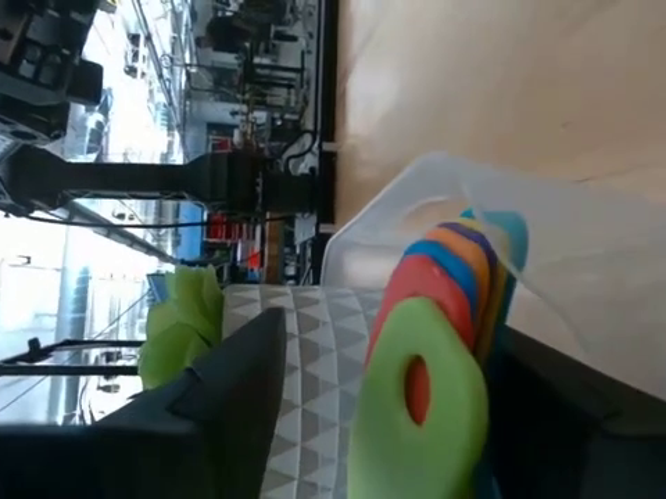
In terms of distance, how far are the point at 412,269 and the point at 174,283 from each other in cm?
18.1

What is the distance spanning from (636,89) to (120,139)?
4615 mm

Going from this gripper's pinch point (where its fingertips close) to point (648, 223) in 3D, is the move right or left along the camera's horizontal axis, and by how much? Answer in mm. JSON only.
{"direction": "right", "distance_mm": 84}

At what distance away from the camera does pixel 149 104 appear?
4.23 metres

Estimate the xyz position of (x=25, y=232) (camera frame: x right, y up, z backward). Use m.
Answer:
(-2.491, 0.140, -3.598)

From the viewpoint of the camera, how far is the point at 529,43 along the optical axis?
0.646 feet

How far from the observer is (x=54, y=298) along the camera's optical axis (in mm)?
3958

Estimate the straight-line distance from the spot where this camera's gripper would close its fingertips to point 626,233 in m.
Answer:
0.09

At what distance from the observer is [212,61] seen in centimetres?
432.4

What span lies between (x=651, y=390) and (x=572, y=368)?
0.08 m

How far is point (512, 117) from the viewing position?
0.21 m

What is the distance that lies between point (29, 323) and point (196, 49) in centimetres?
288.4

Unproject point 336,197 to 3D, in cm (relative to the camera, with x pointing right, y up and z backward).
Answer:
(0.4, 6.8, -58.1)

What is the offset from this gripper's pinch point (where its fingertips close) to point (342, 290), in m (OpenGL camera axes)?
(-0.006, -0.004, -0.139)

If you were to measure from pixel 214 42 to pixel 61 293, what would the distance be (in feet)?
8.98

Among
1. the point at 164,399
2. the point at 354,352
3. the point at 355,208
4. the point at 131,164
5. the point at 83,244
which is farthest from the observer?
the point at 83,244

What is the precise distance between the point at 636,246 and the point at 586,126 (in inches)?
2.03

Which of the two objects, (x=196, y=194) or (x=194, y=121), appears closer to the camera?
(x=196, y=194)

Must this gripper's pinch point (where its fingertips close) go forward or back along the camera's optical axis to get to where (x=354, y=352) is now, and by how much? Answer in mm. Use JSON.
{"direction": "forward", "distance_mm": 108}

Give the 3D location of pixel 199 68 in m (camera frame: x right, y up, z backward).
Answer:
(-1.301, 1.756, -4.318)

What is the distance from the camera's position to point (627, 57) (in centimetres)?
14.4

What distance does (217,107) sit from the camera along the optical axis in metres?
4.41

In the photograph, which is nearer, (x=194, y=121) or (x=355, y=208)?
(x=355, y=208)

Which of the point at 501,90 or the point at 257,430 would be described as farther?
the point at 501,90

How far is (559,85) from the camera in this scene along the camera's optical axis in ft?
0.58

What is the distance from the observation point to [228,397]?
0.204ft

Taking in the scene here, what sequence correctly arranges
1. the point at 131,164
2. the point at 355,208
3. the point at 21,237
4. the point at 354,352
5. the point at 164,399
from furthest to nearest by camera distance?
the point at 21,237 > the point at 131,164 > the point at 355,208 > the point at 354,352 > the point at 164,399
